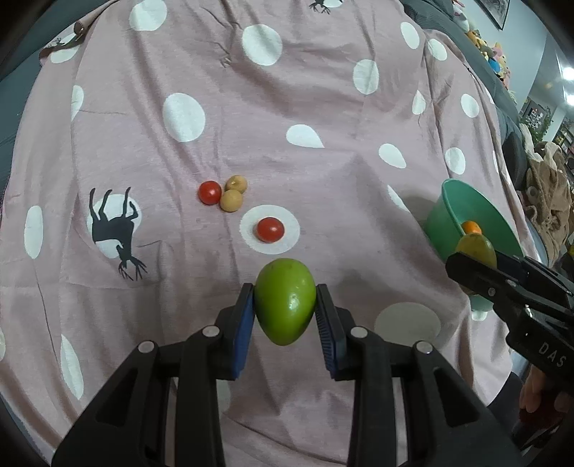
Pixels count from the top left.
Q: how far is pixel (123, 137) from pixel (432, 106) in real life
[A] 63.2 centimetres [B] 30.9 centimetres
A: A
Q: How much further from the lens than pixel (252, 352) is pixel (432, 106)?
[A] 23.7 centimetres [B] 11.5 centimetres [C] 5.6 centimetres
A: A
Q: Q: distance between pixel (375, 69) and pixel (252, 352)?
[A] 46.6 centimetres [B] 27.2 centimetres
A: A
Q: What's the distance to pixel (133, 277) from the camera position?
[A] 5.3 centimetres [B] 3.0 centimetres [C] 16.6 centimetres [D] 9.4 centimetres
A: C
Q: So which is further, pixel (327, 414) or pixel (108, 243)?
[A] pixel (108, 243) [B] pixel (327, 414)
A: A
